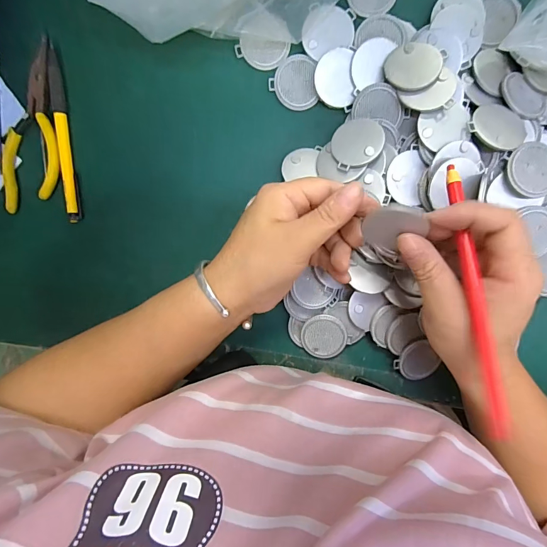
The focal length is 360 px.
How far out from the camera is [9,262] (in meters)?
0.334

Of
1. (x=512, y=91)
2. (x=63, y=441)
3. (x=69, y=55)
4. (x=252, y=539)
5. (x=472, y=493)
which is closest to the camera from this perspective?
(x=252, y=539)

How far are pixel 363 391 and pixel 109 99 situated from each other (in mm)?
311

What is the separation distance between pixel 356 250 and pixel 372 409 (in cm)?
12.1

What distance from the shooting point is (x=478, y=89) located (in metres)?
0.273

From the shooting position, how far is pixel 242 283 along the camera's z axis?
8.71 inches

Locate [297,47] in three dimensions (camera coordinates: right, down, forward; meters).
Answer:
(0.020, -0.182, 0.297)

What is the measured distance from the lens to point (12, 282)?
13.11 inches

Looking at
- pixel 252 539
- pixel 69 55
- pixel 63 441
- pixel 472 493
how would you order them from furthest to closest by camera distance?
pixel 69 55, pixel 63 441, pixel 472 493, pixel 252 539

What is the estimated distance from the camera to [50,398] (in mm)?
239

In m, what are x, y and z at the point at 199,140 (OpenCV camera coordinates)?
(-0.063, -0.113, 0.315)

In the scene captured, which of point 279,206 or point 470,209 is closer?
point 470,209

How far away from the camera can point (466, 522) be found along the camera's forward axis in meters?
0.154

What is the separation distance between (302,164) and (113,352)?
0.657 feet

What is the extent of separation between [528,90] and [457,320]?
201 millimetres

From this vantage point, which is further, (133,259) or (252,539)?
(133,259)

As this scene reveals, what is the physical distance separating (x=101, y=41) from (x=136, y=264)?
0.183 metres

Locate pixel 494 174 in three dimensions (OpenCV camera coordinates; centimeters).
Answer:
(17.0, -7.6, 26.9)

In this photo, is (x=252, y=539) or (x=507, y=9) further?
(x=507, y=9)

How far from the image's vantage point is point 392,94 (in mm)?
276

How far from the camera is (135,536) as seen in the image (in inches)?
5.48

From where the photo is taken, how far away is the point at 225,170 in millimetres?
315

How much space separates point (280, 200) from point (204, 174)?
4.58 inches
